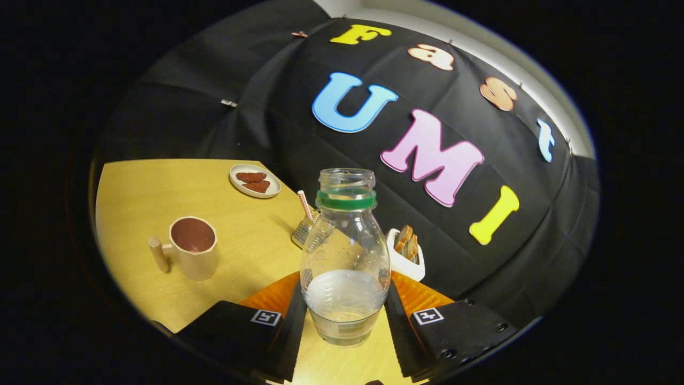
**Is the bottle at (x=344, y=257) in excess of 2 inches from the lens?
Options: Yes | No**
Yes

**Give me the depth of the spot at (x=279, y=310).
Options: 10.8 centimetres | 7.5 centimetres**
7.5 centimetres

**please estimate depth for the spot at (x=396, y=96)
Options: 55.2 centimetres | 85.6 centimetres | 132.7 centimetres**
55.2 centimetres

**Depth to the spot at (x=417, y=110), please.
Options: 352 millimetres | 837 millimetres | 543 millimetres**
543 millimetres

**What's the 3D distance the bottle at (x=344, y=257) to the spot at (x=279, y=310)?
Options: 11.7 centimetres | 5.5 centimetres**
5.5 centimetres

